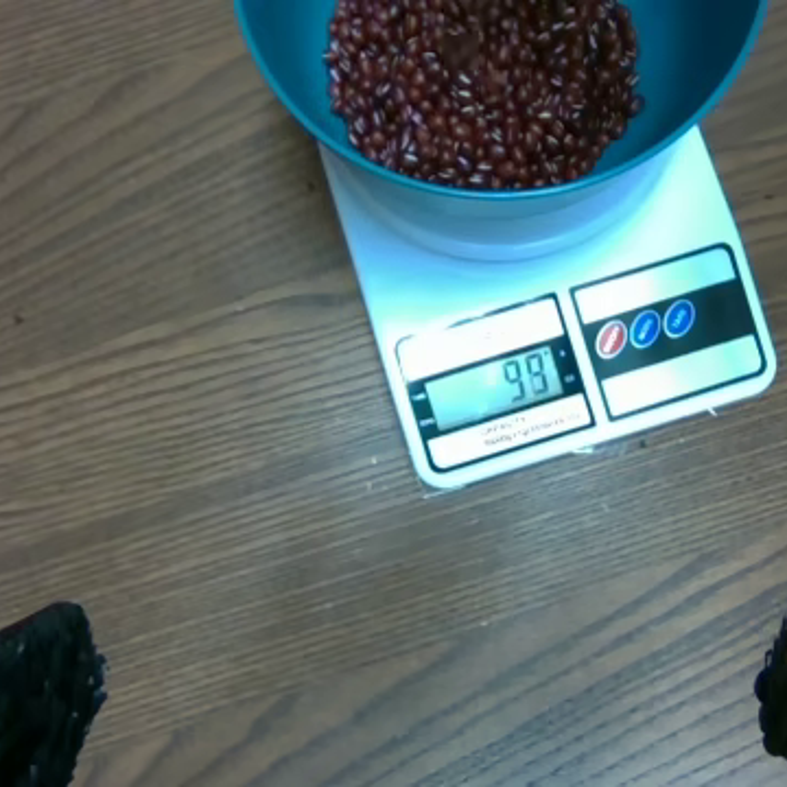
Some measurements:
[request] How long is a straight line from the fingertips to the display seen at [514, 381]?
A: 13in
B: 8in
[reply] B
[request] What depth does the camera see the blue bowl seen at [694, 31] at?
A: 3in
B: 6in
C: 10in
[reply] C
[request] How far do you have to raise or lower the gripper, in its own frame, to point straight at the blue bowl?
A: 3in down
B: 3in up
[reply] B
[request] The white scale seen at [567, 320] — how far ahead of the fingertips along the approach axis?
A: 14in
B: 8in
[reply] B
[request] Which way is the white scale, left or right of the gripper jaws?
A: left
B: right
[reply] B
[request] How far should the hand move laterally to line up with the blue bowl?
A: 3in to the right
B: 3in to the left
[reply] A
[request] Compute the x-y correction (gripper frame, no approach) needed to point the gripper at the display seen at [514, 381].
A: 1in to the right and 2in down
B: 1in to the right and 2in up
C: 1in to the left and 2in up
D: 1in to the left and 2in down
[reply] A
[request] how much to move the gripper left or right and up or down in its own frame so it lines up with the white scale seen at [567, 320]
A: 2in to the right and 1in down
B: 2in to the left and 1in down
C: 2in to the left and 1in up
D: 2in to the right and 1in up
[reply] A
